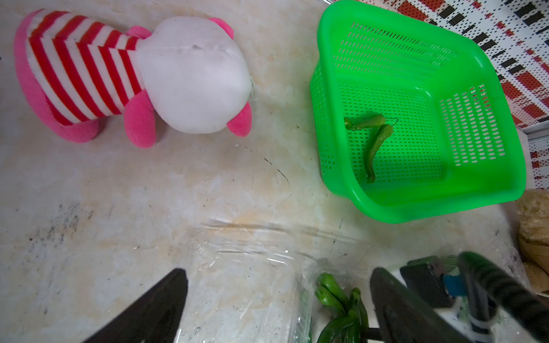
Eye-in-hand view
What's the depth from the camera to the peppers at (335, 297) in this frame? I'd say 24.3 cm.
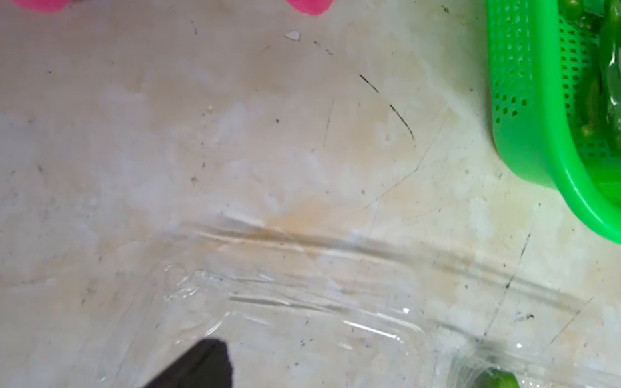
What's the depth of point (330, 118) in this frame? I'd say 25.0 cm.
